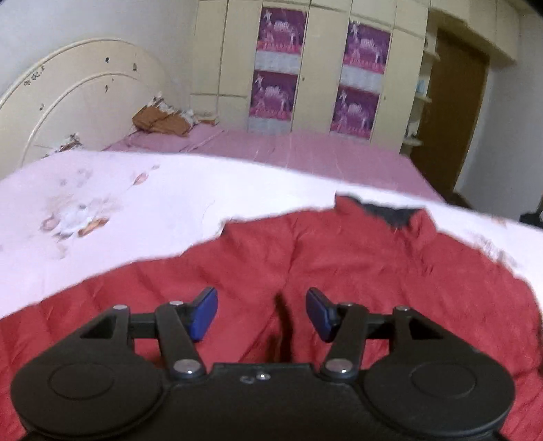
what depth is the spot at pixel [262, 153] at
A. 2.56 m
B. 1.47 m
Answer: B
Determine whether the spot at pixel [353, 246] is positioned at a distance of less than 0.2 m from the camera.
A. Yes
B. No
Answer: B
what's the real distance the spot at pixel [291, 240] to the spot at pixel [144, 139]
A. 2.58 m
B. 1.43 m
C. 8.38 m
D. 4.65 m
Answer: B
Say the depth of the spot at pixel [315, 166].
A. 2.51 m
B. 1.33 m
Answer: B
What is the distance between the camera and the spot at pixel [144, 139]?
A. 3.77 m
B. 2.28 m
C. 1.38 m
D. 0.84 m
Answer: C
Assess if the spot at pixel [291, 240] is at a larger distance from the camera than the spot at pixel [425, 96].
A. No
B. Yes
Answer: A
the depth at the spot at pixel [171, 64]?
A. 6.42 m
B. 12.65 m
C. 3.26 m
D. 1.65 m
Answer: D
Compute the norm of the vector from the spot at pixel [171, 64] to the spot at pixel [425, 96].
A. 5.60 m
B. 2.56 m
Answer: B
